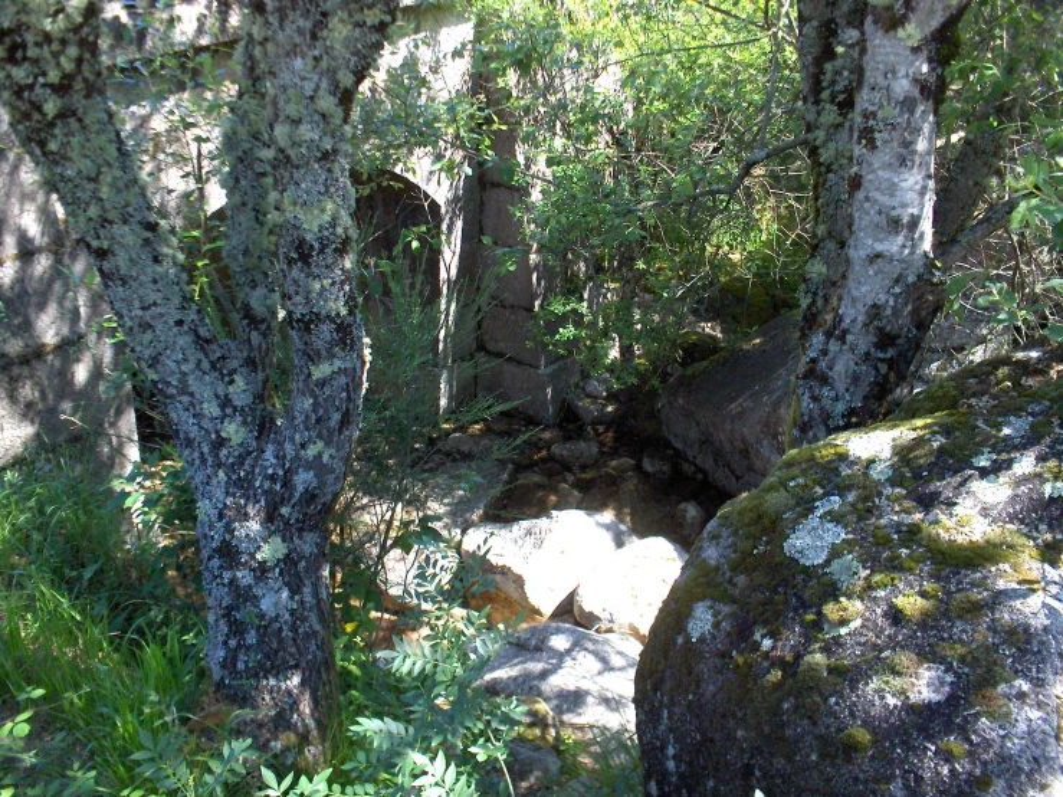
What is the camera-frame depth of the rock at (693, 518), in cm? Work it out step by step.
Opposite edges: (691, 500), (691, 542)
Real size parallel to the image plane: about 27.8 cm
Size in pixels = 542 - 500 = 42 px
Focal length: about 910 px
Depth = focal length * real size / size in pixels = 910 * 27.8 / 42 = 602.3 cm
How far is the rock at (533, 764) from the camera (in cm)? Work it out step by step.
Opposite edges: (521, 740), (521, 796)
Real size parallel to the image plane: about 15.8 cm
Size in pixels = 796 - 740 = 56 px
Depth = focal length * real size / size in pixels = 910 * 15.8 / 56 = 256.8 cm
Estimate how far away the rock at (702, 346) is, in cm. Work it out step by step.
Opposite edges: (676, 347), (723, 347)
Real size parallel to the image plane: about 34.8 cm
Size in pixels = 723 - 676 = 47 px
Depth = focal length * real size / size in pixels = 910 * 34.8 / 47 = 673.8 cm
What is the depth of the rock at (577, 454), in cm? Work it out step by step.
Opposite edges: (550, 456), (599, 450)
Real size parallel to the image plane: about 36.8 cm
Size in pixels = sqrt((599 - 550)^2 + (456 - 450)^2) = 49 px
Depth = focal length * real size / size in pixels = 910 * 36.8 / 49 = 683.4 cm
